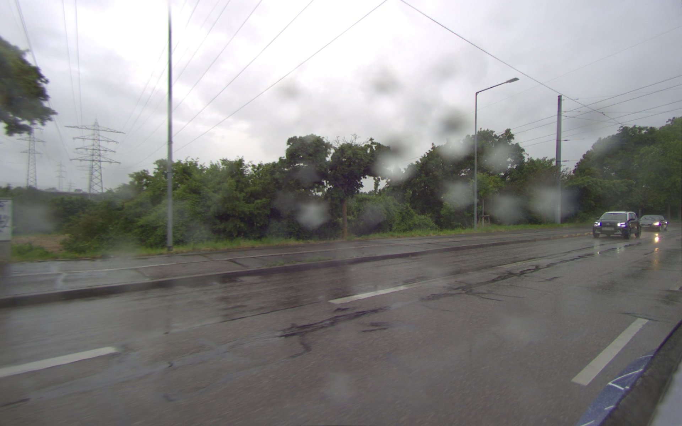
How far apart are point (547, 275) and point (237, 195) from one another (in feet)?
32.4

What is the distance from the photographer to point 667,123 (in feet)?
223

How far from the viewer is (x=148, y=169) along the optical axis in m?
16.5

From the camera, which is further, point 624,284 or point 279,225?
point 279,225

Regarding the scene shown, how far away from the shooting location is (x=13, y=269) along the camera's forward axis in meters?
7.19

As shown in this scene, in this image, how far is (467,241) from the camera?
1519 cm

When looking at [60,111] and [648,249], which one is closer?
[60,111]

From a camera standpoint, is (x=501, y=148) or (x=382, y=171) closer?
(x=382, y=171)

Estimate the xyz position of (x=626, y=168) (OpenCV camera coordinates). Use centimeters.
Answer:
(5068, -684, 6167)

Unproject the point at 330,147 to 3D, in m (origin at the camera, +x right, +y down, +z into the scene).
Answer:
(-0.25, -2.35, 14.08)

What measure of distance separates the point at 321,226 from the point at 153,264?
925 cm

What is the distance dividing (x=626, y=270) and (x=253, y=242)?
35.1ft

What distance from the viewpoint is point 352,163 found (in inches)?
619

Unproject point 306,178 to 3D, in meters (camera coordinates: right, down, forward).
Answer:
(-1.23, -1.20, 14.46)

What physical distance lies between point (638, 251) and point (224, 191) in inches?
611

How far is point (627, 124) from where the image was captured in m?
64.4

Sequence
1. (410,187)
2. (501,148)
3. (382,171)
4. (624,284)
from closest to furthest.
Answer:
(624,284) < (382,171) < (410,187) < (501,148)

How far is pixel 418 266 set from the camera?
30.3 ft

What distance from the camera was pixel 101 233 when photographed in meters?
15.3

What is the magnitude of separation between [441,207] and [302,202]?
17667 mm

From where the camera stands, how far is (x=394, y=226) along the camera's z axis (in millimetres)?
24087

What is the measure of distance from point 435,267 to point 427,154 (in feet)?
76.9

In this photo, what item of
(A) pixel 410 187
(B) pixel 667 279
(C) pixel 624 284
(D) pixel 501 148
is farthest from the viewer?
(D) pixel 501 148
